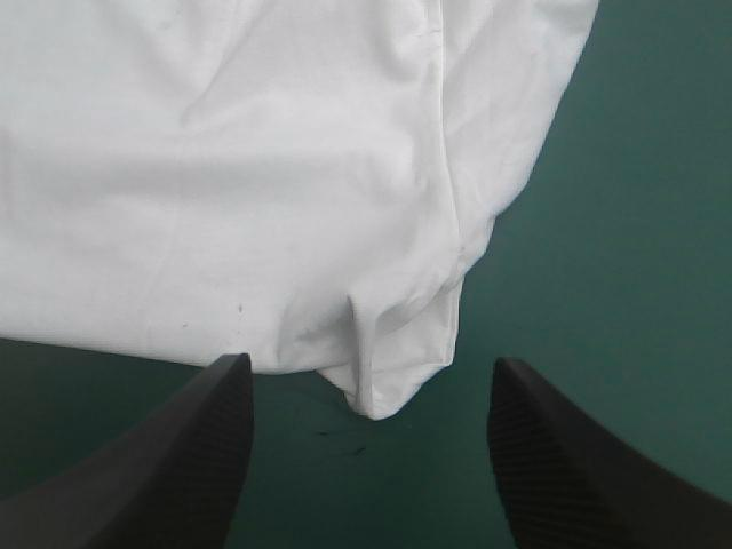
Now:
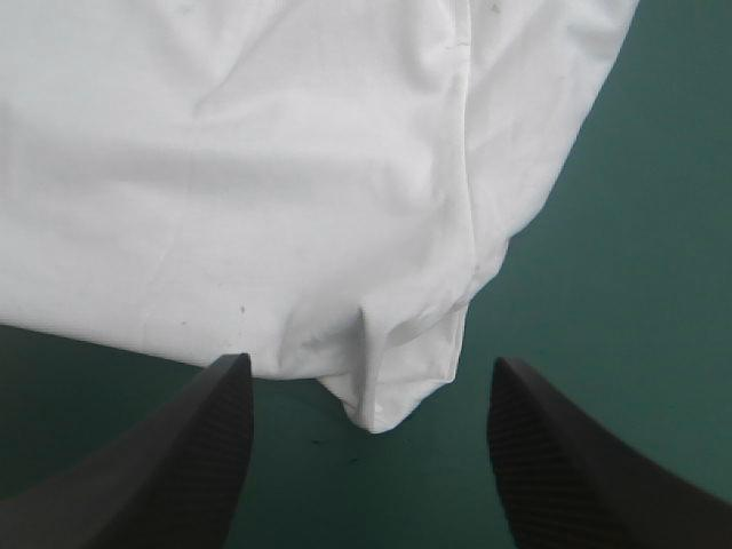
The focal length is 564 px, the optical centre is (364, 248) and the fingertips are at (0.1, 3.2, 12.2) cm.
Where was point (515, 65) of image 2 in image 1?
[488, 46]
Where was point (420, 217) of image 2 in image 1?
[403, 204]
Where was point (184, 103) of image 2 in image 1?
[171, 114]
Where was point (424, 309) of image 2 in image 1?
[413, 293]
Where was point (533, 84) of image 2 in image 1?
[507, 63]
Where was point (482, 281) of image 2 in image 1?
[468, 262]
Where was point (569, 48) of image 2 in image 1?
[540, 24]
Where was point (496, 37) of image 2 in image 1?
[468, 20]
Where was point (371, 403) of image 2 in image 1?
[367, 389]
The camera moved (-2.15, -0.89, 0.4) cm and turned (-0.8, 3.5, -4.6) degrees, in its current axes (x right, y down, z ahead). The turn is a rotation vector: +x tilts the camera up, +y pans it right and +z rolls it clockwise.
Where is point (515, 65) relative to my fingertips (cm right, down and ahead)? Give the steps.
In image 1: (488, 46)
Lens distortion: small
Without the rotation = (488, 46) rotated by (0.8, -3.5, 4.6) degrees = (469, 49)
Parallax in x = 469 - 515 = -46 px
Pixels from centre = 469 - 364 = 105 px
Depth = (focal length * move right - pixels from centre * move ahead) / parallax = (564 * (-2.15) - 105 * 0.4) / (-46) = (-1212.6 - 42) / (-46) = -1254.6 / (-46) = 27.3 cm
Right of the camera: about 7.2 cm
Down from the camera: about -8.7 cm
Offset = (right, down, depth) - fingertips = (7.2, -8.7, 27.3) - (0.1, 3.2, 12.2) = (7.1, -11.9, 15.1) cm
Between the fingers? no
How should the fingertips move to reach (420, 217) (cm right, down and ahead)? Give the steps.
In image 1: (403, 204)
Lens distortion: small
Without the rotation = (403, 204) rotated by (0.8, -3.5, 4.6) degrees = (372, 198)
Parallax in x = 372 - 420 = -48 px
Pixels from centre = 372 - 364 = 8 px
Depth = (focal length * move right - pixels from centre * move ahead) / parallax = (564 * (-2.15) - 8 * 0.4) / (-48) = (-1212.6 - 3.2) / (-48) = -1215.8 / (-48) = 25.3 cm
Right of the camera = (x - centre x) * depth / focal length = (420 - 364) * 25.3 / 564 = 2.5 cm
Down from the camera = (y - centre y) * depth / focal length = (217 - 248) * 25.3 / 564 = -1.4 cm
Offset = (right, down, depth) - fingertips = (2.5, -1.4, 25.3) - (0.1, 3.2, 12.2) = (2.4, -4.6, 13.1) cm
Between the fingers? no
